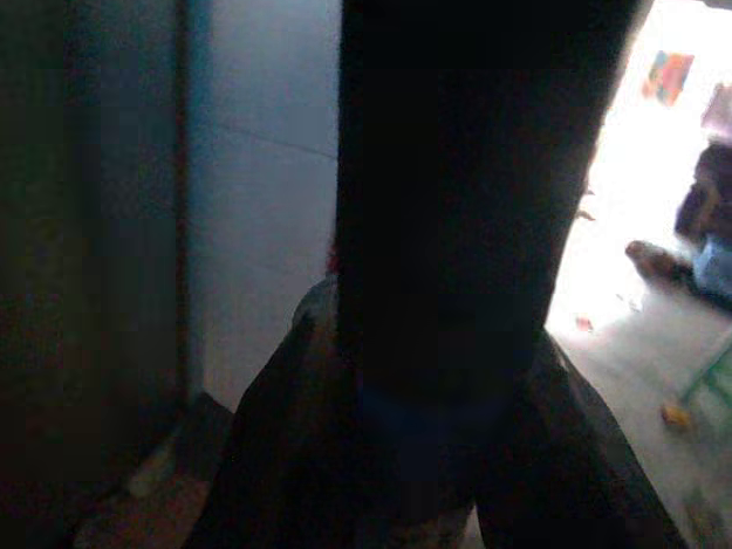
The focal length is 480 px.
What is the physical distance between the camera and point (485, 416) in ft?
0.213

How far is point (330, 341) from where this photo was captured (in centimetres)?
6.7

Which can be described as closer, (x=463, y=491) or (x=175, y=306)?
(x=463, y=491)

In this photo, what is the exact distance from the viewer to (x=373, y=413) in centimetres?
6.4

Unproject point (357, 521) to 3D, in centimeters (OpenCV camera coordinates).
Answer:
(-0.1, 3.6, 7.0)

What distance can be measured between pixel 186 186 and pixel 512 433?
2.791ft

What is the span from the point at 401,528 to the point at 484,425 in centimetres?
2.2

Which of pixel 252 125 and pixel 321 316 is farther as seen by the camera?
pixel 252 125

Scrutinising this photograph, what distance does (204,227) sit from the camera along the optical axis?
3.033ft

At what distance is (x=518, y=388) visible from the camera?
0.066 m

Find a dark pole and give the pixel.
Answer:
(469, 227)

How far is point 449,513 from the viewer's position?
0.075 meters

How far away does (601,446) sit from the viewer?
6.1cm

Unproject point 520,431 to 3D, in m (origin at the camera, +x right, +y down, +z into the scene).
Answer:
(0.021, 0.022, 0.066)

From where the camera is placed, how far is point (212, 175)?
894 mm

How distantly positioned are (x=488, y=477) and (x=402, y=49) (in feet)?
0.200

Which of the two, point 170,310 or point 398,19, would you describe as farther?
point 170,310

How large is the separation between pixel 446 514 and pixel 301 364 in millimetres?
34
